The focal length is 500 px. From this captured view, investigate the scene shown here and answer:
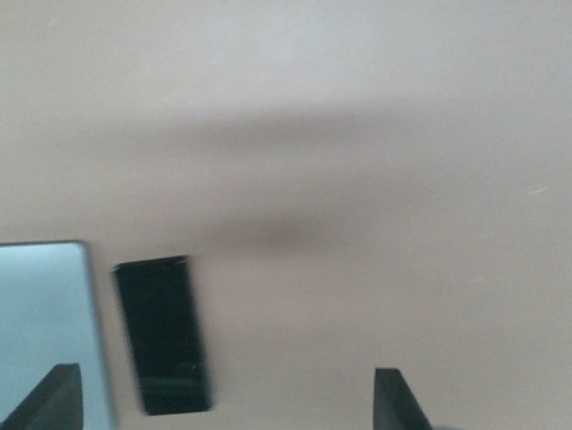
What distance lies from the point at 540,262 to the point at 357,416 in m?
0.229

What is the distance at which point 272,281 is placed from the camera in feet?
1.524

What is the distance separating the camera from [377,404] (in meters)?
0.146

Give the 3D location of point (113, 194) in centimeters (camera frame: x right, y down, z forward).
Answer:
(-15.6, -1.9, 44.2)

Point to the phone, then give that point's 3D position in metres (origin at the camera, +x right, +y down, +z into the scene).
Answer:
(163, 334), at (-0.117, 0.113, 0.471)

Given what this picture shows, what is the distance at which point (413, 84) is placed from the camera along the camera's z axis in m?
0.421

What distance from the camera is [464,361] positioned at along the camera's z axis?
0.486 meters

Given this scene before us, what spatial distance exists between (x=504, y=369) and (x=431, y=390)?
0.238 ft

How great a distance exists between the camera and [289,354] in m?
0.484

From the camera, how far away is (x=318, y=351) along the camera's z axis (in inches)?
19.01

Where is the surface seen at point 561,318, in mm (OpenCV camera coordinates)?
(257, 97, 476)

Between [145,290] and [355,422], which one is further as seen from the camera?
[355,422]

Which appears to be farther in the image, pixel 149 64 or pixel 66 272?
pixel 66 272

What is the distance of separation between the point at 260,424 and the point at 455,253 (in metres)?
0.254

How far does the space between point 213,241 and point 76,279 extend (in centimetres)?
13.2

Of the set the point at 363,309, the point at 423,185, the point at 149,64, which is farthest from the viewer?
the point at 363,309

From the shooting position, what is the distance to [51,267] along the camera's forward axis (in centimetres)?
45.0

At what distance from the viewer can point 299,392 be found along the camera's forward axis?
1.619 ft
